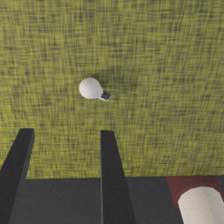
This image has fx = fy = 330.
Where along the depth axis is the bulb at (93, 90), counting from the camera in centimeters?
It's about 45.0 cm away.
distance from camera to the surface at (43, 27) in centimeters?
Depth: 41.9 cm.
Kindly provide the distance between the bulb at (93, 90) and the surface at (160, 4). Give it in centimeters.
roughly 14.1 cm
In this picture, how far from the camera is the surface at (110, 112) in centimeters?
Around 51.0 cm.
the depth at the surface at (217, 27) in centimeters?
44.1 cm, roughly.
